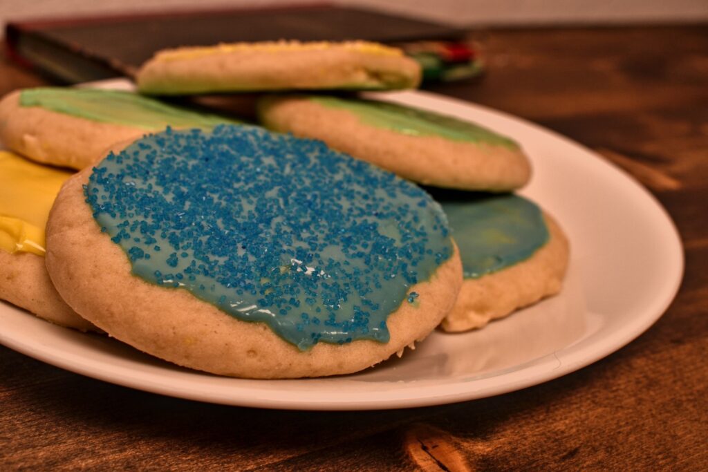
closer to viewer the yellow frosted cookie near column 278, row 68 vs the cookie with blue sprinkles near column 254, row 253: cookie with blue sprinkles
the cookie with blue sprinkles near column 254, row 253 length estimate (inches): 3.5
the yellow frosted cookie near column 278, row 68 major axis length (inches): 2.9
